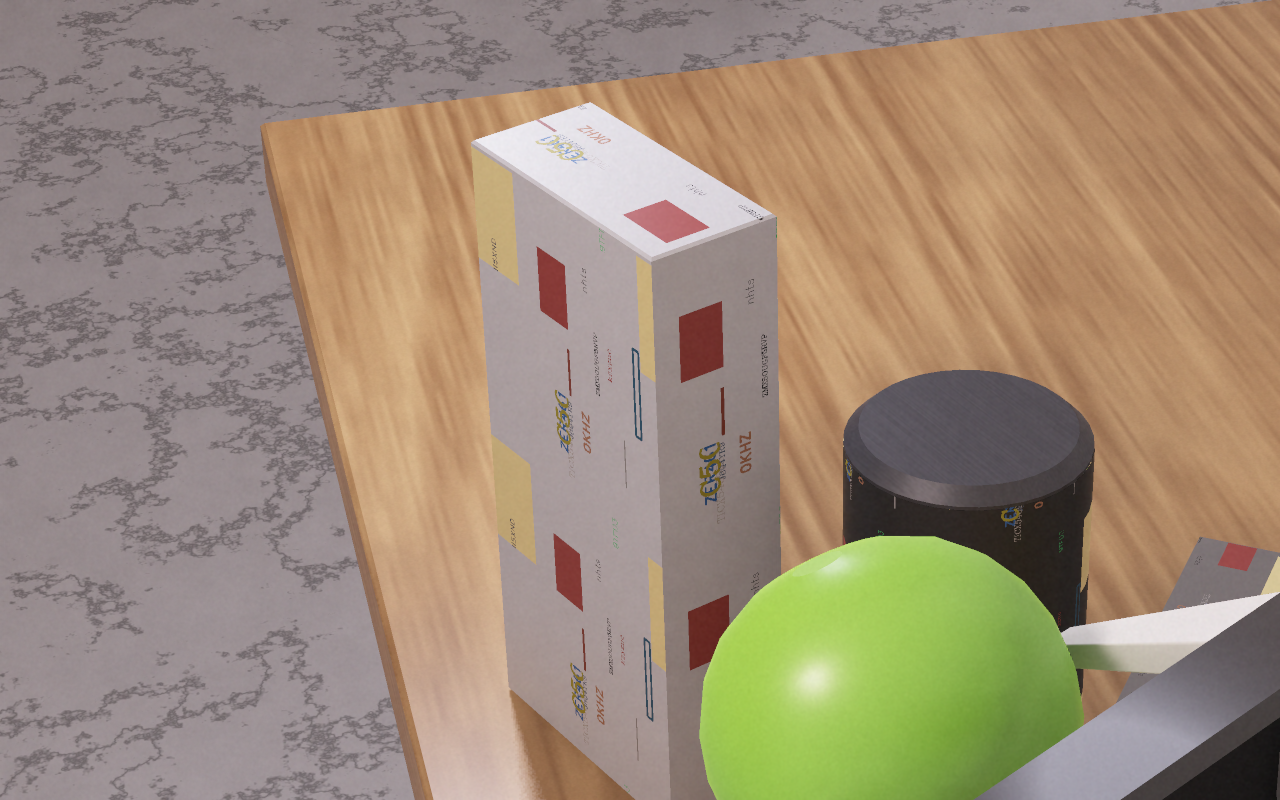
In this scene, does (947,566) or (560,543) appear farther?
(560,543)

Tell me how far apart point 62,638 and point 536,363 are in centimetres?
148.5

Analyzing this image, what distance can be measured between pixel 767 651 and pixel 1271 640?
0.105 metres

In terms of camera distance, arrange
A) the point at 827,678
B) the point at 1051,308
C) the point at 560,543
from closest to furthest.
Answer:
the point at 827,678 → the point at 560,543 → the point at 1051,308

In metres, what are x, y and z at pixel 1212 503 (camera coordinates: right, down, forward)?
(0.185, 0.033, 0.991)

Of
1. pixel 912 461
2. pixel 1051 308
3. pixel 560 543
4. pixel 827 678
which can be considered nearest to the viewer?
pixel 827 678

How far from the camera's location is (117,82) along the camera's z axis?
121.08 inches

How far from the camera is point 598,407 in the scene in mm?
811

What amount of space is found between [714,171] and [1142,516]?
28.6 cm

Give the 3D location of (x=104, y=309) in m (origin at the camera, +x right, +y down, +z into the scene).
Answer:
(-0.468, -0.079, 2.675)

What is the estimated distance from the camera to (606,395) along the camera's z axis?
805mm

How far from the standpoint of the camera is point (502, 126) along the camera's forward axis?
4.087 feet

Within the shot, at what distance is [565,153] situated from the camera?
2.670ft

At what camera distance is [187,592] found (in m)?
2.297

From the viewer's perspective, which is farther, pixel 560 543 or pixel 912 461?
pixel 560 543

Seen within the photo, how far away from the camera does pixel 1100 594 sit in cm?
94.9

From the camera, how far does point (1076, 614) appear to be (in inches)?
32.11

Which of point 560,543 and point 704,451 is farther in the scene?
point 560,543

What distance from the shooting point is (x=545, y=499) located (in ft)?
2.806

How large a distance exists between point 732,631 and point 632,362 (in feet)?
1.036

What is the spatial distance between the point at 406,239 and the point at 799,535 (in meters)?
0.252

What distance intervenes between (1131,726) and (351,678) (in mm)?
1856

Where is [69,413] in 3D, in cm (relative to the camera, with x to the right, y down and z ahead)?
(-47.1, 1.1, 252.6)
